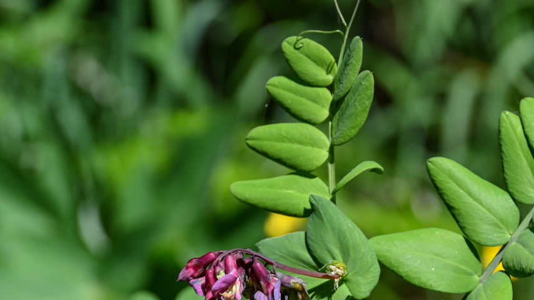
Tell me the distance from the viewpoint to the green leaflet at (431, 259).
(A) 36.6 cm (B) 23.8 cm
(B) 23.8 cm
At what distance from the camera does the surface at (498, 204) appear?
(A) 8.7 cm (B) 24.3 cm (C) 14.5 cm
(B) 24.3 cm
The surface at (237, 283) — depth?
(A) 21.7 cm (B) 36.1 cm (C) 60.1 cm (D) 13.0 cm
(A) 21.7 cm
